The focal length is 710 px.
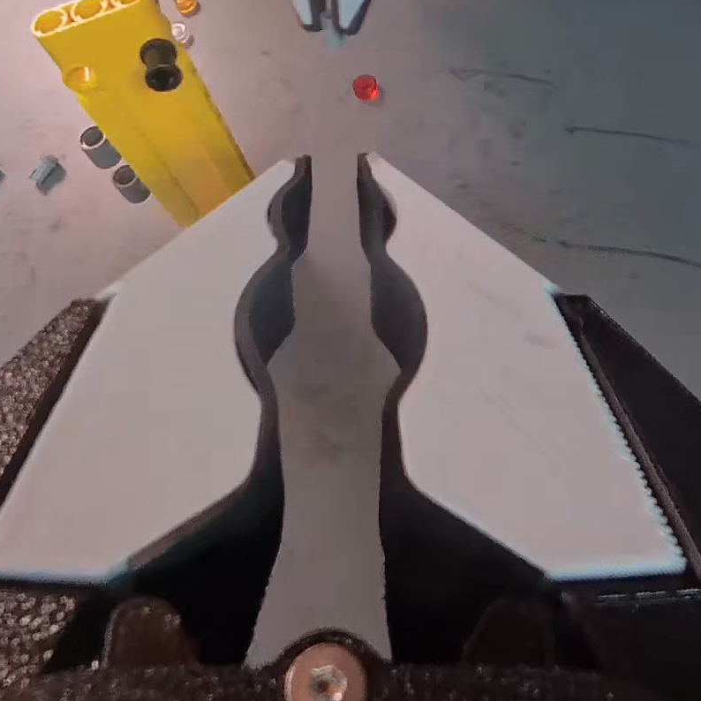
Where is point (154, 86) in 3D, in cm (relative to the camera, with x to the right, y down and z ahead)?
(-3.9, -5.3, 13.2)

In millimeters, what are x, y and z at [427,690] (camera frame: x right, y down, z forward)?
(6, 24, 57)

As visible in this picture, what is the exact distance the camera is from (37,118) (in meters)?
0.23

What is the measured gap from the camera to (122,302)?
0.10 metres

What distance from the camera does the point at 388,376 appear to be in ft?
0.61

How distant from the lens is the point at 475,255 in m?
0.10

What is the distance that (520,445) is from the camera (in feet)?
0.26

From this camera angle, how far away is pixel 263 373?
96mm

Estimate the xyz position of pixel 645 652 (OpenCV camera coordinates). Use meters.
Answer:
(0.024, 0.023, 0.063)

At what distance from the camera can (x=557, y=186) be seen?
0.19 metres

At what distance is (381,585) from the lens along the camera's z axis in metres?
0.17

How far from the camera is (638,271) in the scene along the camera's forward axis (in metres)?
0.18
